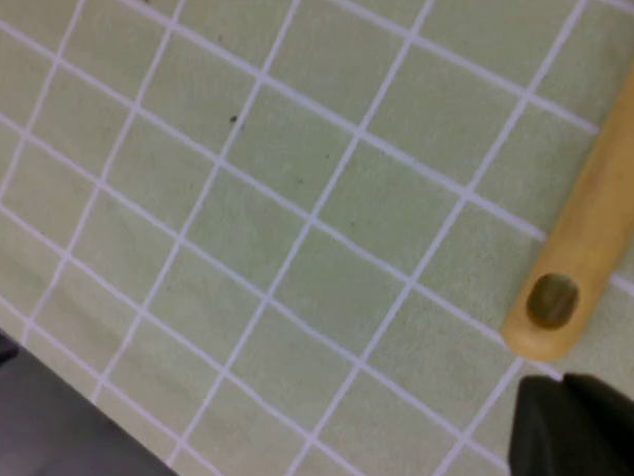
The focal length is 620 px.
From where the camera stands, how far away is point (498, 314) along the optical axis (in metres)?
0.234

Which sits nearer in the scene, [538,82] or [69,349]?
[538,82]

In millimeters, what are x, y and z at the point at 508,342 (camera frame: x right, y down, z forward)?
(68, 37, 224)

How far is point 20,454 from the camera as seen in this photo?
0.409 metres

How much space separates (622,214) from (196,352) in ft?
0.577

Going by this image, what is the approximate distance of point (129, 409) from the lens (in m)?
0.287

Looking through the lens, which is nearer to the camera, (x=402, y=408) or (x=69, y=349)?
(x=402, y=408)

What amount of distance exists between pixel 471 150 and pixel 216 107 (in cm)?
10.5

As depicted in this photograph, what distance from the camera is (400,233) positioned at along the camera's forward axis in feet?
0.794

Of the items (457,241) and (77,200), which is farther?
(77,200)

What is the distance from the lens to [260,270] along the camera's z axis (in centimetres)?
26.1

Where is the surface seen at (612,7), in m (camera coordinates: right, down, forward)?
(0.098, -0.077, 0.213)

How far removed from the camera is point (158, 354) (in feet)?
0.919

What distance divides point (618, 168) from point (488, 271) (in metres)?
0.057

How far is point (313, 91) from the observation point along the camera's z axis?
0.814 ft

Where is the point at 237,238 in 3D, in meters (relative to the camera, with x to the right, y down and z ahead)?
(-0.033, 0.000, 0.263)

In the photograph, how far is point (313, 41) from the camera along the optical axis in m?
0.247

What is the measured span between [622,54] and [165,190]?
0.182 metres

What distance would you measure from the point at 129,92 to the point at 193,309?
0.099 metres

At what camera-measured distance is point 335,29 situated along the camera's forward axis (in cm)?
24.3

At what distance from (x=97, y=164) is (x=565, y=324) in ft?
0.670
